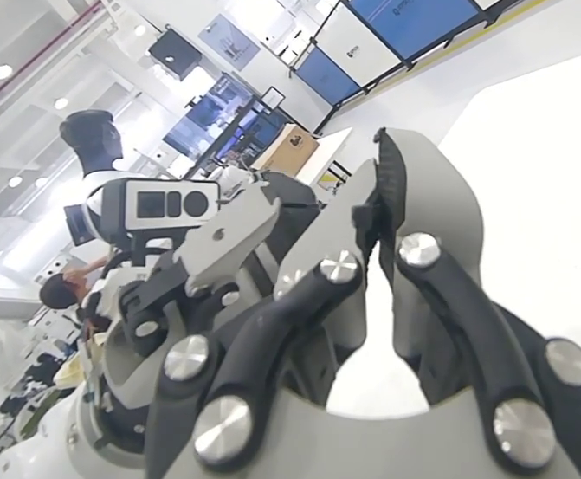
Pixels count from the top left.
(1) How far does point (x=15, y=47) lie from the point of view of this shot, in feet? Leave out the unit.
Solution: 19.3
(2) depth of point (x=297, y=30)
Use feet. Leave out the unit.
Solution: 18.9
(3) Based on this photo, what's the distance between point (x=297, y=30) and point (x=15, y=47), in feet? Leave out the unit.
Solution: 12.4
